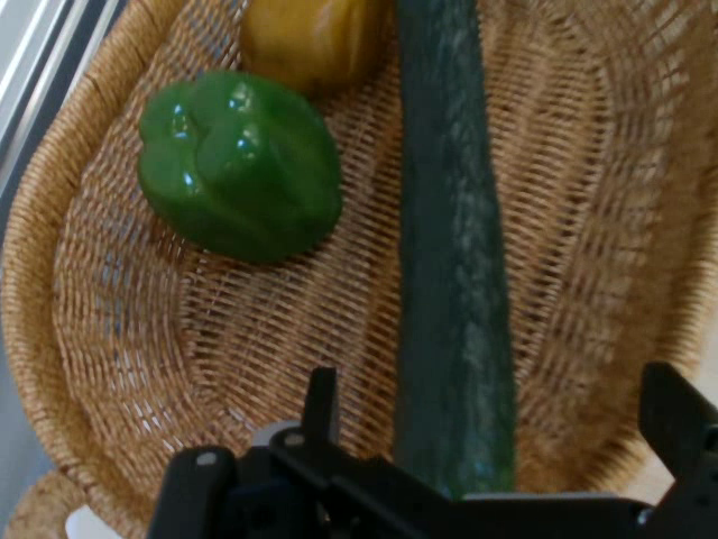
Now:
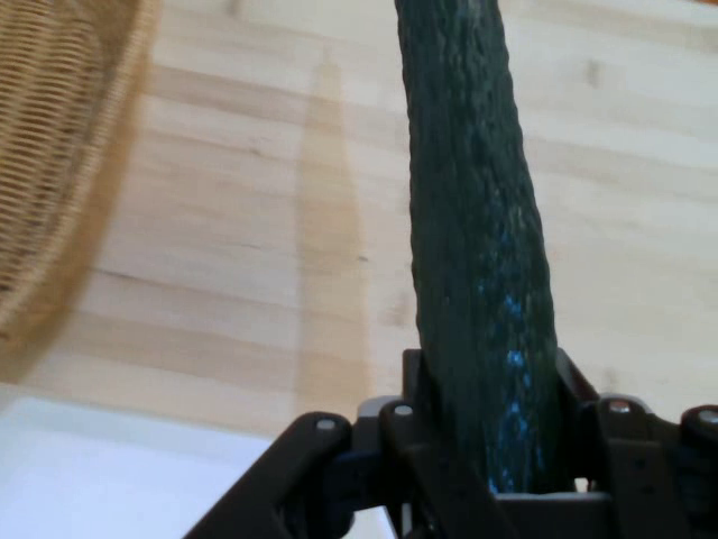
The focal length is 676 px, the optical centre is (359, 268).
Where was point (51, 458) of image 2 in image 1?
out of view
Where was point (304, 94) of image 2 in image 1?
out of view
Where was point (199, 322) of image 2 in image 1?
out of view
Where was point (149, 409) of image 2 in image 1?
out of view
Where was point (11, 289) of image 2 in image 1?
hidden
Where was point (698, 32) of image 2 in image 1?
out of view
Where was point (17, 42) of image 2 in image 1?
[508, 74]
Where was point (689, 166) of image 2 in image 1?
out of view
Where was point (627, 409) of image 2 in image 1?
on the gripper
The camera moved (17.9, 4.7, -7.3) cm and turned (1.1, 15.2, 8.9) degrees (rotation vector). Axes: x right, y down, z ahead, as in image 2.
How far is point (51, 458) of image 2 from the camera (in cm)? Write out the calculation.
Same point in image 1: out of view, so can't triangulate
Depth ≈ 35.7 cm
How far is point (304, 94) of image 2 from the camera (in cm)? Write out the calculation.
Same point in image 1: out of view, so can't triangulate
Depth ≈ 44.0 cm
